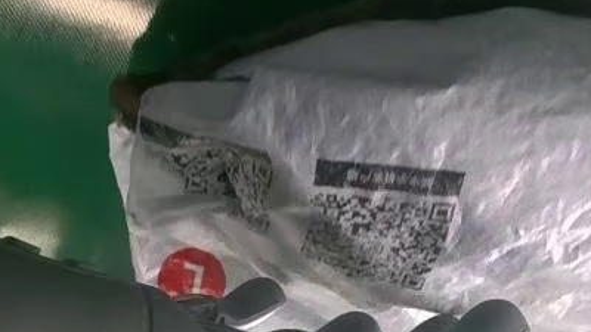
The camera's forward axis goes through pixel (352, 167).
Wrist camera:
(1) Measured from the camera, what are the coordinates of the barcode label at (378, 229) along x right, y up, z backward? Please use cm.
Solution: (0.4, -0.8, -8.6)
